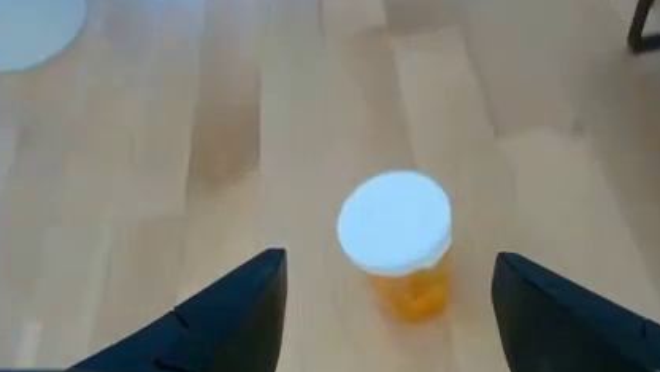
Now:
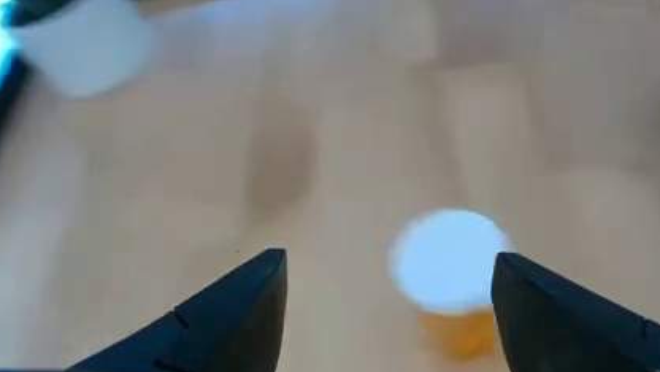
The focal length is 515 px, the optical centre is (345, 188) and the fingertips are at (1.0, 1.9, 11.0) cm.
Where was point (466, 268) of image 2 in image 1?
[412, 231]
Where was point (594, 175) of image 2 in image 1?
[538, 138]
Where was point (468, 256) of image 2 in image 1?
[414, 219]
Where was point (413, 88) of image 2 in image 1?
[359, 55]
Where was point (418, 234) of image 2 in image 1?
[361, 197]
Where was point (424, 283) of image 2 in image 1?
[368, 246]
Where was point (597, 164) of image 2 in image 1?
[541, 127]
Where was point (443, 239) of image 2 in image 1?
[388, 202]
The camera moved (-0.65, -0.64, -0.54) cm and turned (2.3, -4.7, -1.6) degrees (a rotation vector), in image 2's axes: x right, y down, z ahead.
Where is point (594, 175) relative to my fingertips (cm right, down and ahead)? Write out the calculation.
Same point in image 1: (538, 138)
Lens distortion: small, but the point shifts too little to triangulate reliably
Depth by eye: about 28.1 cm
Right of the camera = (x - centre x) * depth / focal length = (594 - 345) * 28.1 / 515 = 13.6 cm
Down from the camera = (y - centre y) * depth / focal length = (175 - 188) * 28.1 / 515 = -0.7 cm
From the fingertips = (right, down, depth) - fingertips = (13.6, -0.7, 28.1) - (1.0, 1.9, 11.0) = (12.6, -2.6, 17.1) cm
Between the fingers? no
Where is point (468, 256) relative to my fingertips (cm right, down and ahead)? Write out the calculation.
Same point in image 1: (414, 219)
Lens distortion: small, but the point shifts too little to triangulate reliably
Depth by eye: about 19.6 cm
Right of the camera = (x - centre x) * depth / focal length = (468 - 345) * 19.6 / 515 = 4.7 cm
Down from the camera = (y - centre y) * depth / focal length = (256 - 188) * 19.6 / 515 = 2.6 cm
From the fingertips = (right, down, depth) - fingertips = (4.7, 2.6, 19.6) - (1.0, 1.9, 11.0) = (3.7, 0.7, 8.6) cm
Between the fingers? no
